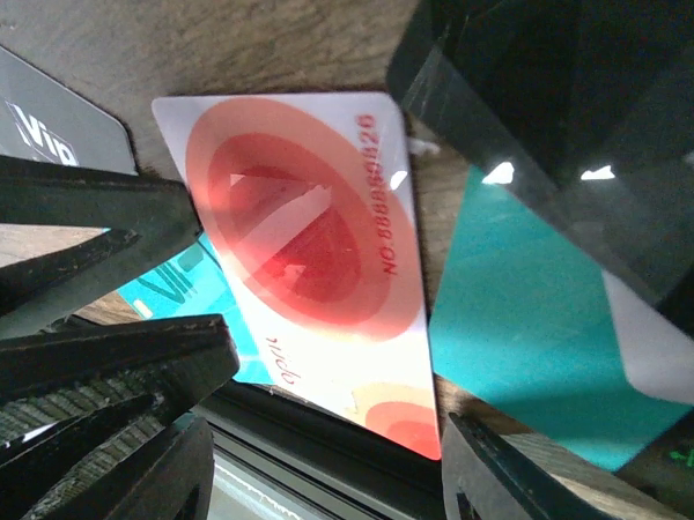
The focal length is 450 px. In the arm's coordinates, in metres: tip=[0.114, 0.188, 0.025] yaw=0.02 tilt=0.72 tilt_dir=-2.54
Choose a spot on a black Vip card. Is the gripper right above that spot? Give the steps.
Black Vip card: at (23, 127)
Spot straight below the gripper: (371, 384)
Error right in the image: about -0.125 m
Error up in the image: about 0.027 m
Image right, in the arm's axes = (cos(yaw), sin(yaw)) = (cos(0.02), sin(0.02)) = (1.000, 0.020)
Image up, in the arm's axes = (-sin(yaw), cos(yaw)) = (-0.020, 1.000)
Move = error right * image right + error up * image up = -0.125 * (1.000, 0.020) + 0.027 * (-0.020, 1.000) = (-0.126, 0.025) m
New position = tip + move = (0.114, 0.188) + (-0.126, 0.025) = (-0.012, 0.213) m
Length of the move = sqrt((-0.126)^2 + 0.025^2) = 0.128 m
Lined up (within 0.02 m)? 0.128 >= 0.02, so no
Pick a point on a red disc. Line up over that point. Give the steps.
Red disc: at (301, 231)
Spot straight below the gripper: (371, 384)
Error right in the image: about -0.018 m
Error up in the image: about 0.037 m
Image right, in the arm's axes = (cos(yaw), sin(yaw)) = (cos(0.02), sin(0.02)) = (1.000, 0.020)
Image up, in the arm's axes = (-sin(yaw), cos(yaw)) = (-0.020, 1.000)
Move = error right * image right + error up * image up = -0.018 * (1.000, 0.020) + 0.037 * (-0.020, 1.000) = (-0.019, 0.037) m
New position = tip + move = (0.114, 0.188) + (-0.019, 0.037) = (0.095, 0.225) m
Length of the move = sqrt((-0.019)^2 + 0.037^2) = 0.042 m
Lined up to begin with (within 0.02 m)? 0.042 >= 0.02, so no
